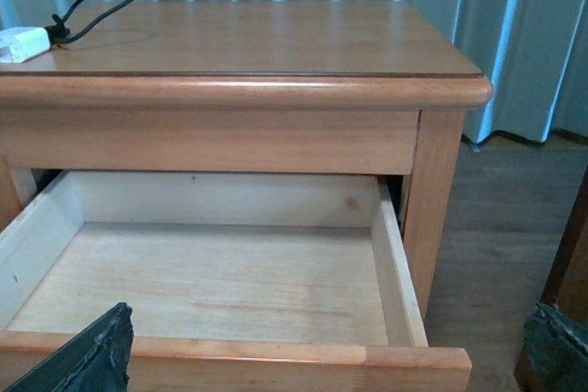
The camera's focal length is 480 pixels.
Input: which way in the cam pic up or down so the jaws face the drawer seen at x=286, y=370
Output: Direction: down.
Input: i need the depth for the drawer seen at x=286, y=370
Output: The drawer seen at x=286, y=370 sits about 26.5 cm away.
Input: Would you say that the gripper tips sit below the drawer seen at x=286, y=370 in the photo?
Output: No.
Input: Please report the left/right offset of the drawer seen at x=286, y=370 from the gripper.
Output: From here, 0.5 cm left.
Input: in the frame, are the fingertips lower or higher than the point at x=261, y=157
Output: The fingertips are lower in the frame.
